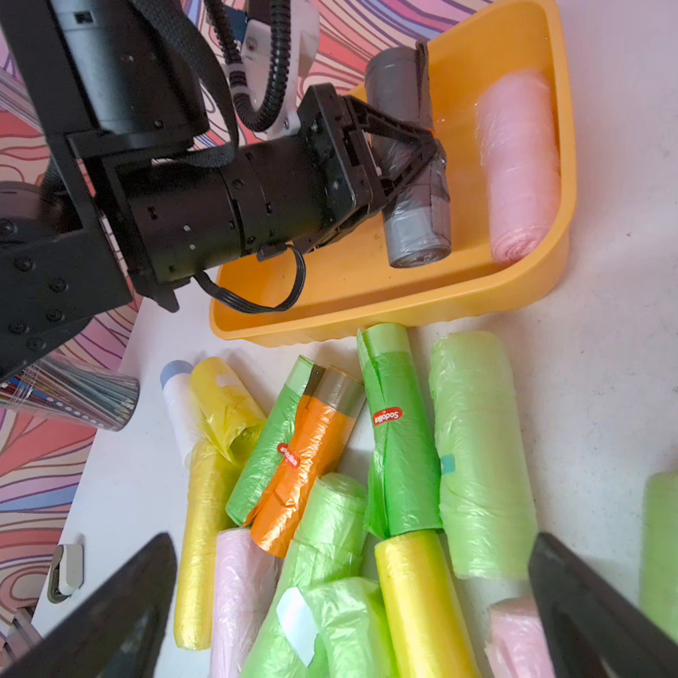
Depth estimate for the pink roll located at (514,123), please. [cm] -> From where the picture was taken, the pink roll located at (514,123) is about 29.1 centimeters away.
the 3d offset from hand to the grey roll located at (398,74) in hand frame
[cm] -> Seen from the gripper's frame, the fingertips reach the grey roll located at (398,74) by moving 3.2 centimeters right, 12.6 centimeters up and 27.5 centimeters forward.
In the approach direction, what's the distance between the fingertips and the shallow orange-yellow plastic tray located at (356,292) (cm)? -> The approach-axis offset between the TCP and the shallow orange-yellow plastic tray located at (356,292) is 31.0 centimeters.
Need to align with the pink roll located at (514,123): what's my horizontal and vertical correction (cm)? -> Aligning the claw with the pink roll located at (514,123) in the gripper's frame takes 12.3 centimeters right and 9.6 centimeters up.
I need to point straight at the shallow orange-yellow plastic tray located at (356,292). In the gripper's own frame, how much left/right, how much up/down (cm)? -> To line the gripper up with the shallow orange-yellow plastic tray located at (356,292) in its own frame, it should move 0.2 centimeters right and 4.8 centimeters down.
